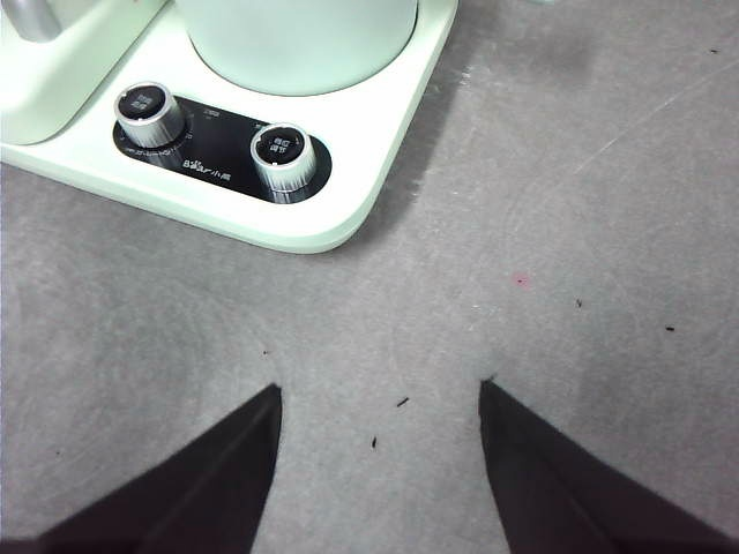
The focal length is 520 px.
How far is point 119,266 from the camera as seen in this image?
338 mm

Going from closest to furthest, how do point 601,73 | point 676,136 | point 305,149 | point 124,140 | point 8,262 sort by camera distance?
point 305,149
point 124,140
point 8,262
point 676,136
point 601,73

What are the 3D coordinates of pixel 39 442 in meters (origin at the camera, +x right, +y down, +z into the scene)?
(-0.188, 0.093, 0.290)

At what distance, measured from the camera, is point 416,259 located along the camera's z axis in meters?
0.337

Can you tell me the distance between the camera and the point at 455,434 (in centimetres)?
28.9

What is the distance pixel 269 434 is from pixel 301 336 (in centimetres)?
20.7

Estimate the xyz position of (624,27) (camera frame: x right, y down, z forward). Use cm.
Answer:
(20.0, -20.3, 42.6)

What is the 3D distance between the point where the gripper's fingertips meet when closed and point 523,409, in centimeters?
3.3

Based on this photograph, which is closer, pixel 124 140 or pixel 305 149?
pixel 305 149

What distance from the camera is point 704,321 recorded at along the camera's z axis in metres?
0.315

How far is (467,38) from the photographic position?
42.4 centimetres

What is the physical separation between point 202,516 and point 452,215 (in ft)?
0.958

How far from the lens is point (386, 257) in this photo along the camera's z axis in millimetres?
338

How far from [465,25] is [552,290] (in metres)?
0.242

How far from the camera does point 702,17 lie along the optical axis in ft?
1.409

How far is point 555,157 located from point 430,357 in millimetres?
175

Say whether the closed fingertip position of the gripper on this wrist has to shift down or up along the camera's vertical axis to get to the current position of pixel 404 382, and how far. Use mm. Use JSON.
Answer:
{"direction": "down", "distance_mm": 33}

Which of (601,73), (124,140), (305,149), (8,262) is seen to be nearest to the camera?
(305,149)

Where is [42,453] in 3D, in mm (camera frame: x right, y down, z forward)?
(-186, 98, 288)

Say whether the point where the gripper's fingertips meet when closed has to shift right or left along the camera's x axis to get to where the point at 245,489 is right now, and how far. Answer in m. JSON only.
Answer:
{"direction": "left", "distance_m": 0.026}

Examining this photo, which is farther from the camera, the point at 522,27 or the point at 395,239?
the point at 522,27

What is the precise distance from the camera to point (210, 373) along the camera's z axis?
0.306 meters

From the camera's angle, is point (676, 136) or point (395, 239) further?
point (676, 136)

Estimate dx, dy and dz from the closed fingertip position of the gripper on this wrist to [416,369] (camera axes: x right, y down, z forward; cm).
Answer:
(2.1, 2.6, 18.2)

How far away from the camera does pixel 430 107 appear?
393 millimetres

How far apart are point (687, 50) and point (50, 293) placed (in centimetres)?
49.8

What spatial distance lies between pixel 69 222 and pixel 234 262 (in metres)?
0.119
